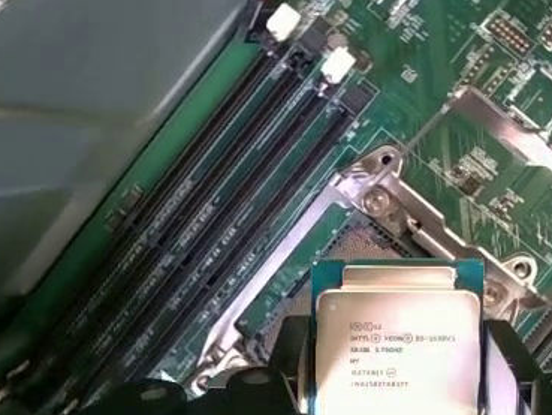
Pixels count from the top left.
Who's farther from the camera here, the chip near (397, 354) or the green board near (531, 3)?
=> It's the green board.
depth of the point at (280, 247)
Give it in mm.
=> Close to 195 mm.
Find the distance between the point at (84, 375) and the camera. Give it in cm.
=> 20.9 cm.
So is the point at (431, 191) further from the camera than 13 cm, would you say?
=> Yes.
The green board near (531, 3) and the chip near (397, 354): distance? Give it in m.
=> Straight line: 0.120 m.
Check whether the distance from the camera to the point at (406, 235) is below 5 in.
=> No.
